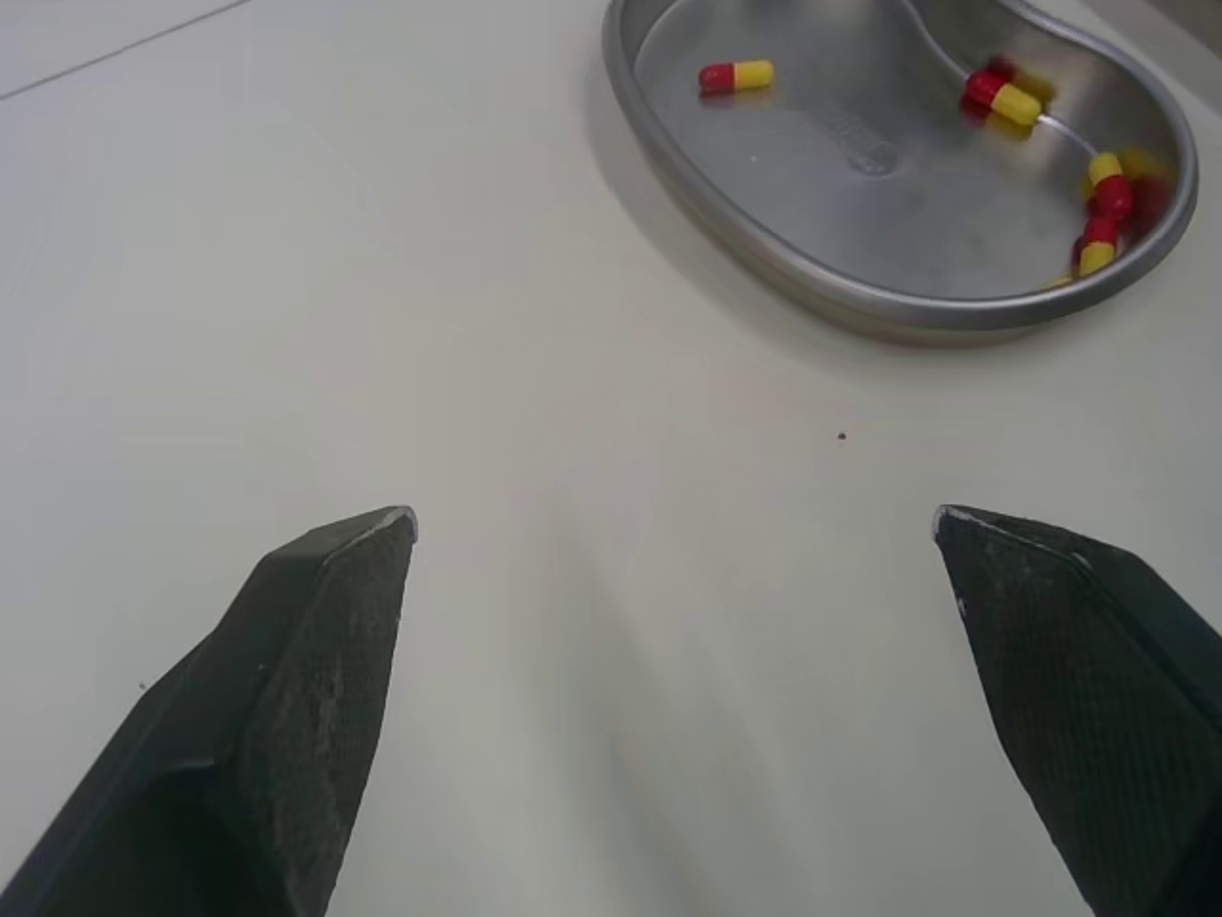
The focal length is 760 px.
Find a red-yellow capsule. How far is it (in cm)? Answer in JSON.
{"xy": [749, 75], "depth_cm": 24.6}
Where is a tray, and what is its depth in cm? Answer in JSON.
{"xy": [902, 214], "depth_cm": 22.1}
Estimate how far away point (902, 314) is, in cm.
18.1
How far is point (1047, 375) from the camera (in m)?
0.19
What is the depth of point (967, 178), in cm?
22.6
